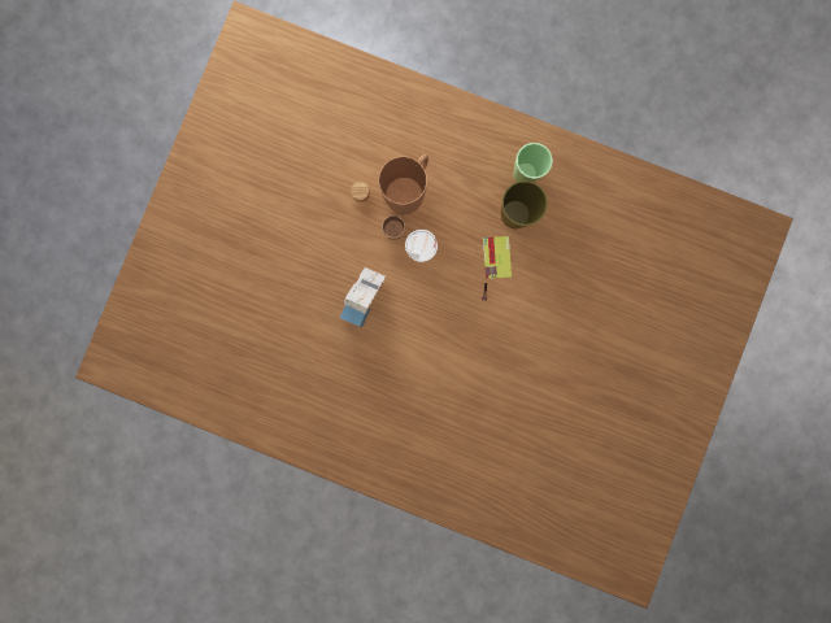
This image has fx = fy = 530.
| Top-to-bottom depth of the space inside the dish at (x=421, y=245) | 0.008 m |
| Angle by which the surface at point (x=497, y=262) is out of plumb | 90° |
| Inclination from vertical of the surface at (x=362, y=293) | 43° |
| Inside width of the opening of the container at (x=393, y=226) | 0.043 m |
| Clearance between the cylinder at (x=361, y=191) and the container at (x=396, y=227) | 0.062 m |
